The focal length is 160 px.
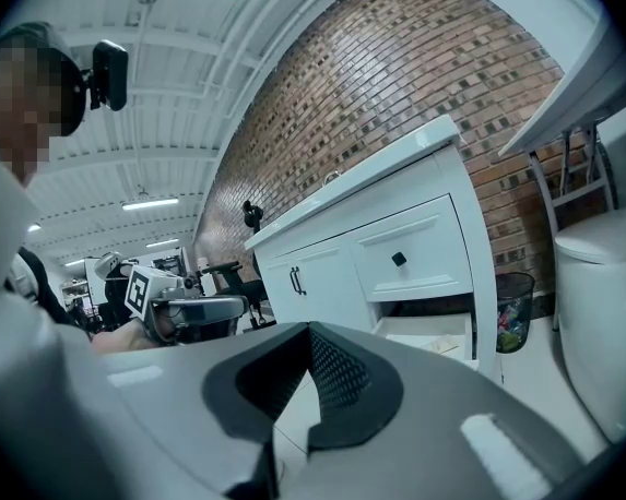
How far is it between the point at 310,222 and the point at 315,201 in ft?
0.32

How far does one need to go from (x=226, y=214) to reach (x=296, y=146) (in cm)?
190.8

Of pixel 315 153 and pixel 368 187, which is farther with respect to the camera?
pixel 315 153

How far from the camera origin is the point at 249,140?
5.393ft

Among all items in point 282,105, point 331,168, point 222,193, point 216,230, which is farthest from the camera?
point 216,230

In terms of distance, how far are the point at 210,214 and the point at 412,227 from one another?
408.6 cm

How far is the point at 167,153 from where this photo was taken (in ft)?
6.51

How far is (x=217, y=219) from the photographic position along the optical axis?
2988mm

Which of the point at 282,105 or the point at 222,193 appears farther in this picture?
the point at 222,193

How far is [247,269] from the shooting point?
7.546ft

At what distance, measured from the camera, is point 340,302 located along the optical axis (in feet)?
1.84

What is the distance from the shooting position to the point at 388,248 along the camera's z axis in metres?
0.41

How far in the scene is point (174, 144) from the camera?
1978 mm

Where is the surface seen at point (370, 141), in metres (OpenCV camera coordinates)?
(0.324, -0.597, 0.783)

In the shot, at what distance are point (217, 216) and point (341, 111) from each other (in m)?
2.95

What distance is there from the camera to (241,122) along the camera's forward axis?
1710mm

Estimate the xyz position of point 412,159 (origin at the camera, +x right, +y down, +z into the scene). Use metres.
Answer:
(0.220, -0.196, 0.304)

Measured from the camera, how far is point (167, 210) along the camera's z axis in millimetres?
3245

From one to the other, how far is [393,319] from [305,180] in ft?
3.55

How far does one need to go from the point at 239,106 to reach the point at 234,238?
1904 millimetres

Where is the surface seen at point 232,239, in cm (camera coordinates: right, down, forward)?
(-132.6, -16.4, 253.6)

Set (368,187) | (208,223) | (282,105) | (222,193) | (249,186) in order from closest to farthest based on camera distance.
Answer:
(368,187) < (282,105) < (249,186) < (222,193) < (208,223)
